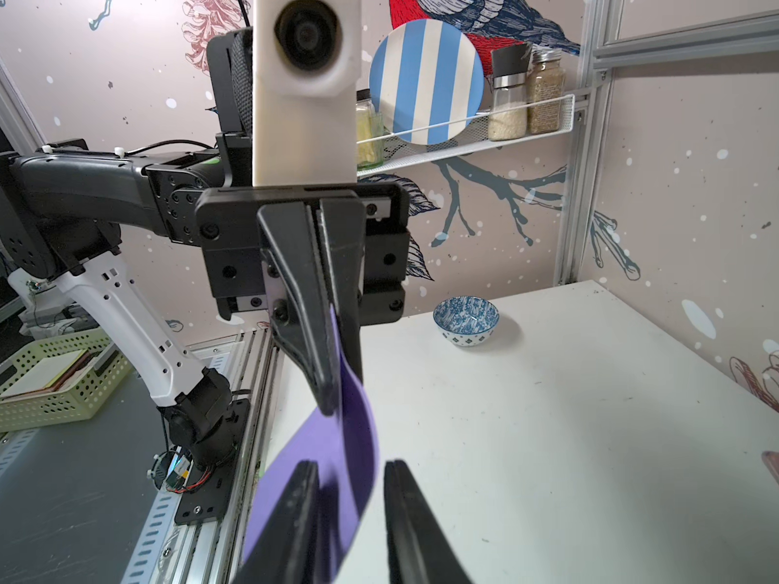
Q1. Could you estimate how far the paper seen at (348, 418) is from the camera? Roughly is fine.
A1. 9 cm

